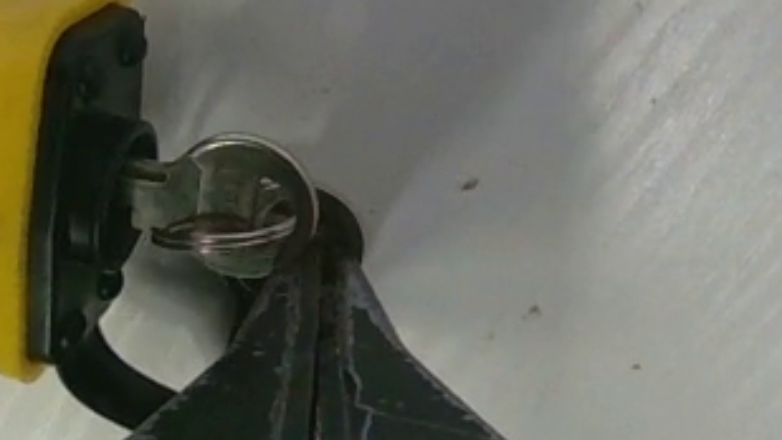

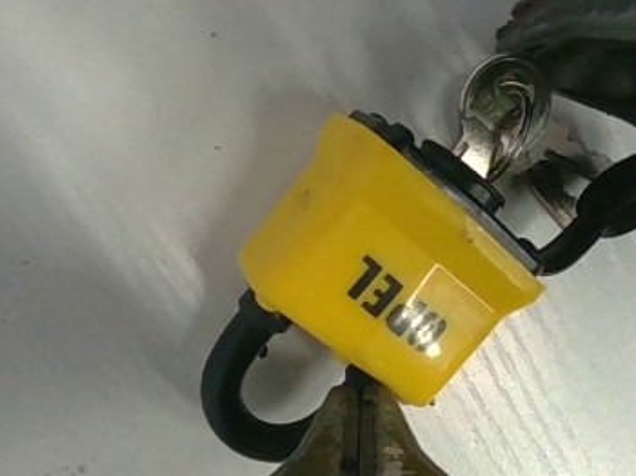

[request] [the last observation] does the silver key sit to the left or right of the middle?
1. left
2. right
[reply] 2
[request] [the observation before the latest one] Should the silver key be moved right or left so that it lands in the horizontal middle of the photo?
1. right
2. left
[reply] 1
